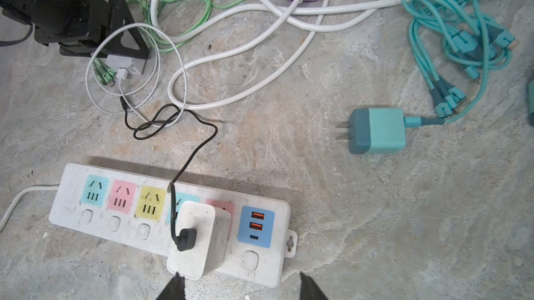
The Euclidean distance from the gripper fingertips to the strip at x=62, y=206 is 0.293 meters.
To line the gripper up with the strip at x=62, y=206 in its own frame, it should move 0.227 meters left and 0.078 meters down.
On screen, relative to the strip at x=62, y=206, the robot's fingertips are lower.
